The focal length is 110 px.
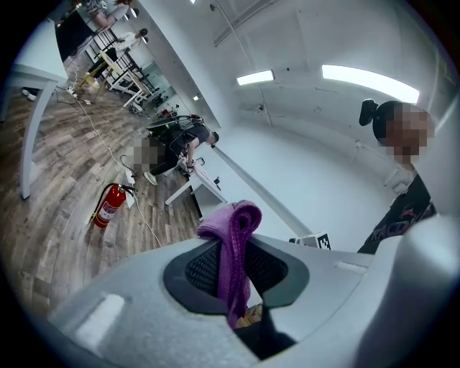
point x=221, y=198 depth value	2.11 m
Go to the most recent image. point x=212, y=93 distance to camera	3.06 m
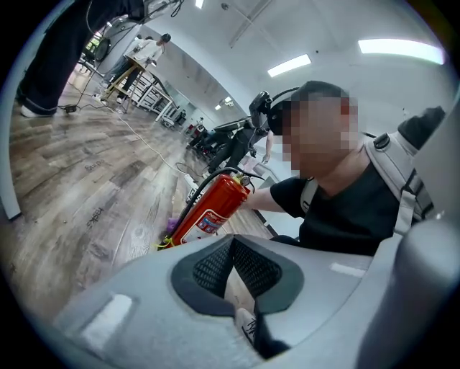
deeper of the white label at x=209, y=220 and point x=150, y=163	Point x=150, y=163
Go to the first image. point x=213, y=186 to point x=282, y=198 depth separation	0.26 m
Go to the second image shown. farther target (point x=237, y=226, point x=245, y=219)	Point x=245, y=219
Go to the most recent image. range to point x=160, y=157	1.06 m
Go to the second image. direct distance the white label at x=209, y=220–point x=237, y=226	0.86 m
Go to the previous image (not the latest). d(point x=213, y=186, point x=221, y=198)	0.32 m
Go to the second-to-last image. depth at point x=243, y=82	2.12 m
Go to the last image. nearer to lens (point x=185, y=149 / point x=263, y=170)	Point x=263, y=170
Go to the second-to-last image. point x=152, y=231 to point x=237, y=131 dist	3.52 m
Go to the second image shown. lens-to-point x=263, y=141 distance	3.25 m
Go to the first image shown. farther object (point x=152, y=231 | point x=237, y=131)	Point x=237, y=131
